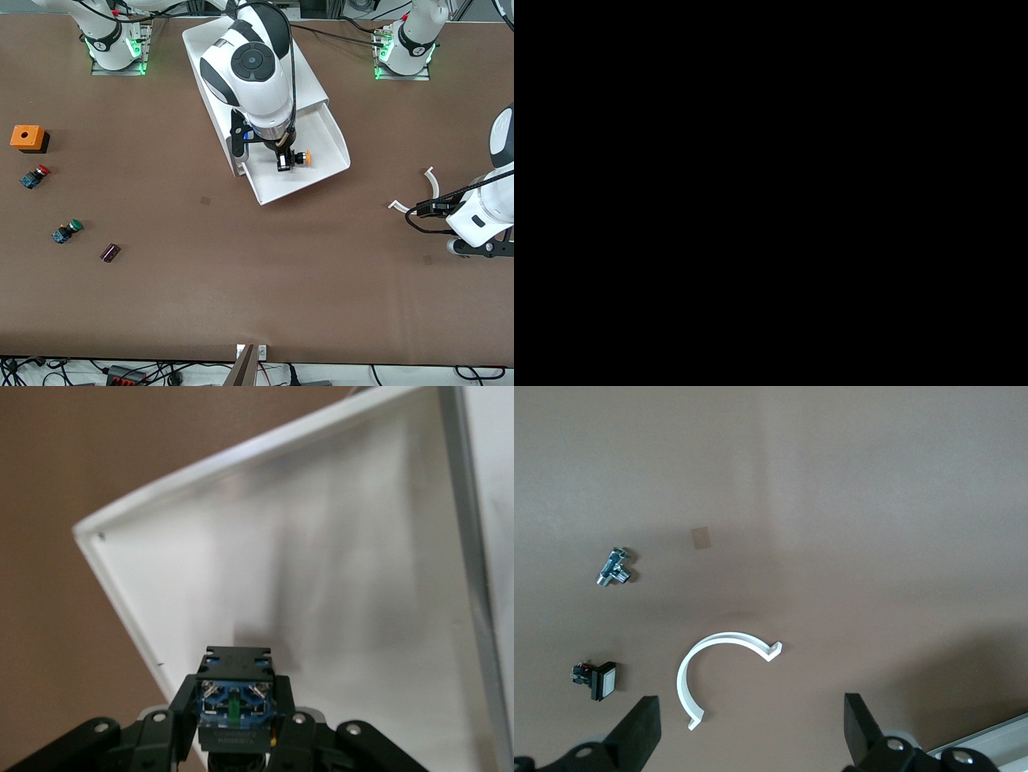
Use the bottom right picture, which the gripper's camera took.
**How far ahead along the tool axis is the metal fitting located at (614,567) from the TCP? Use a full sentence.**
The fingertips would come level with the metal fitting located at (614,567) after a forward move of 27.1 centimeters.

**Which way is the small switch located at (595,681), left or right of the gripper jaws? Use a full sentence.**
To reach the small switch located at (595,681), the hand has to go left.

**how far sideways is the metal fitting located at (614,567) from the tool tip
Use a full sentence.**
Lining my fingers up with the metal fitting located at (614,567) takes a sideways move of 21.0 centimeters left.

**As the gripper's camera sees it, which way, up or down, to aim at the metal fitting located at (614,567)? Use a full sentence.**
In the wrist camera frame, the gripper points at the metal fitting located at (614,567) by going up.

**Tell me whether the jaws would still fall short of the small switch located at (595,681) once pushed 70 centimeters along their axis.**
No

